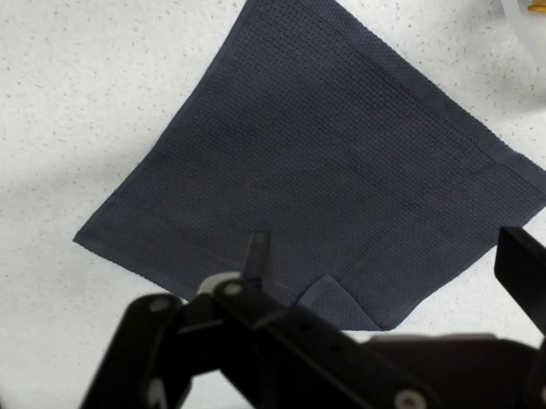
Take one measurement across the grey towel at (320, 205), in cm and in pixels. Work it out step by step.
Physical size ≈ 33.2 cm
Edges: (183, 105), (435, 289)
Size in the image = √((435 − 183)² + (289 − 105)²) = 312 px
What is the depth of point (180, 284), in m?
0.47
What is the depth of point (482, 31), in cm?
35.2
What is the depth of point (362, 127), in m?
0.39
